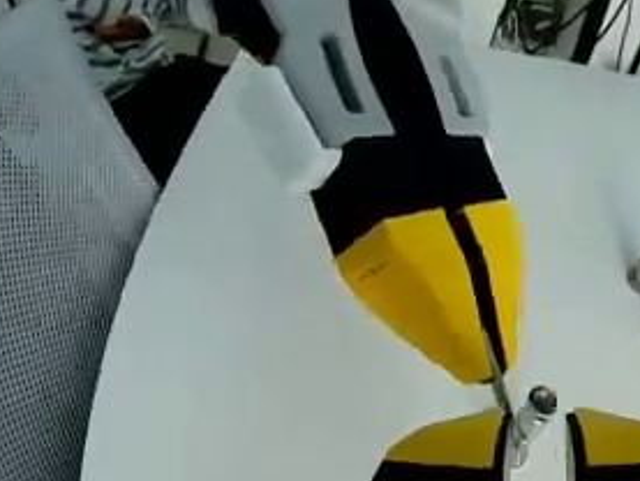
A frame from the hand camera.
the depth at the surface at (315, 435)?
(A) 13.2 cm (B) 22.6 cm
B
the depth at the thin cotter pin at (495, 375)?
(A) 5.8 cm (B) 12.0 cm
B
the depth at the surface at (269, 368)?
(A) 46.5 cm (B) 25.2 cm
B
